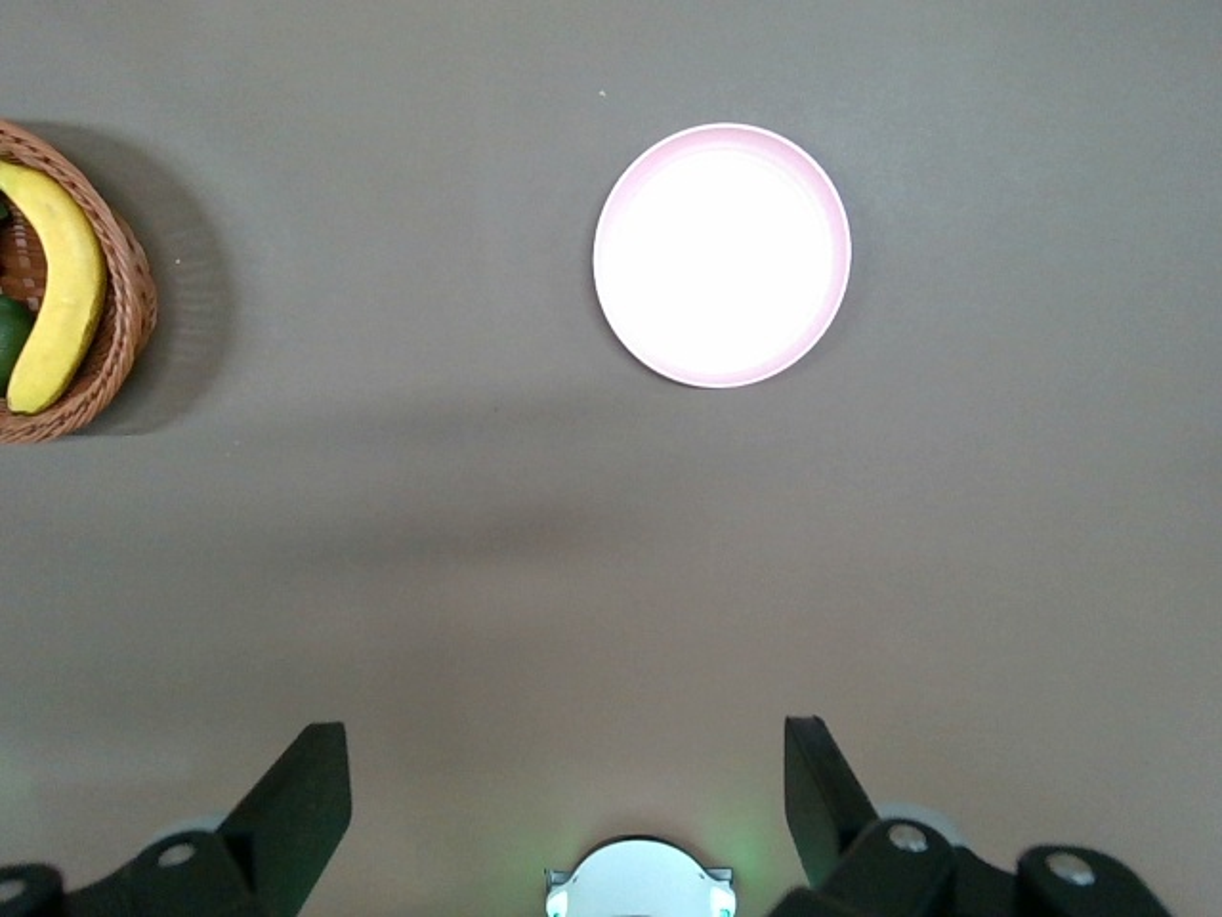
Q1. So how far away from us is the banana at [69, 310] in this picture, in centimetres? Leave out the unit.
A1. 56

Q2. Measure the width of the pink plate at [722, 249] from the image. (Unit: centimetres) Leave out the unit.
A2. 20

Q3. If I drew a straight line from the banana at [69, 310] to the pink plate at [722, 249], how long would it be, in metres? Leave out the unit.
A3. 0.50

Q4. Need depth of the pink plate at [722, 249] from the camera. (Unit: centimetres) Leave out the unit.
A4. 58

